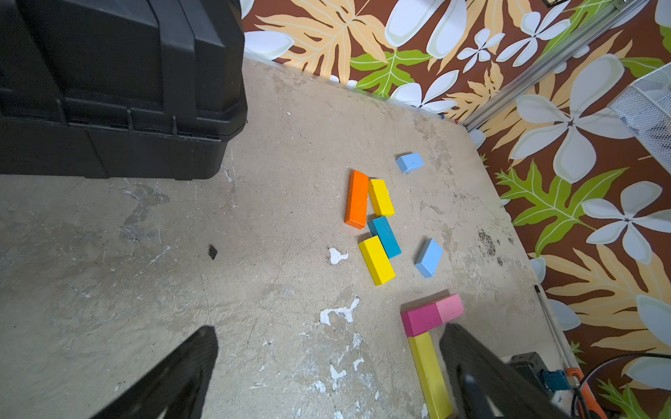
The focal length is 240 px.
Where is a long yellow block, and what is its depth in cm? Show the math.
Location: (378, 192)
Edges: (373, 179), (386, 216)
Size in pixels = sqrt((386 - 373)^2 + (216 - 179)^2) = 39 px
Physical size: about 6.1 cm
Distance = focal length * physical size / size in pixels = 240 * 6.1 / 39 = 37.5 cm
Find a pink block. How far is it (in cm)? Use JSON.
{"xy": [451, 307], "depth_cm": 36.2}
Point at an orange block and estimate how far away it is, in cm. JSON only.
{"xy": [357, 195], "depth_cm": 36.3}
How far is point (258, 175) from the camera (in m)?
0.311
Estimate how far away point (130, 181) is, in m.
0.238
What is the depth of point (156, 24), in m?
0.128
